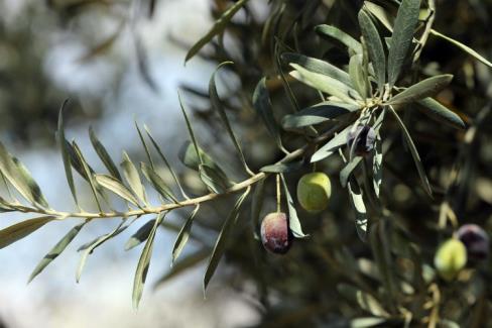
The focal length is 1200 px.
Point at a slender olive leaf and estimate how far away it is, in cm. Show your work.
Location: (224, 115)
Opposite edges: (212, 74), (248, 172)
Size in the image = √((248 - 212)² + (172 - 74)²) = 104 px
Physical size ≈ 4.8 cm
Depth = focal length · physical size / size in the image = 1200 · 4.8 / 104 = 55.4 cm
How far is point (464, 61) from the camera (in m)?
0.713
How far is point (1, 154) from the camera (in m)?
0.539
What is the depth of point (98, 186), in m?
0.553
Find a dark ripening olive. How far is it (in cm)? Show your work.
Location: (276, 233)
Opposite edges: (272, 213), (279, 253)
Size in the image = √((279 - 272)² + (253 - 213)²) = 41 px
Physical size ≈ 1.9 cm
Depth = focal length · physical size / size in the image = 1200 · 1.9 / 41 = 55.6 cm
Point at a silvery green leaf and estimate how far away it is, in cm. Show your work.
Location: (223, 240)
Opposite edges: (204, 294), (247, 189)
Size in the image = √((247 - 204)² + (294 - 189)²) = 113 px
Physical size ≈ 5.1 cm
Depth = focal length · physical size / size in the image = 1200 · 5.1 / 113 = 54.2 cm
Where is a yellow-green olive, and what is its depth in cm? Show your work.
Location: (450, 258)
Opposite edges: (444, 279), (457, 239)
Size in the image = √((457 - 444)² + (279 - 239)²) = 42 px
Physical size ≈ 2.1 cm
Depth = focal length · physical size / size in the image = 1200 · 2.1 / 42 = 60.0 cm
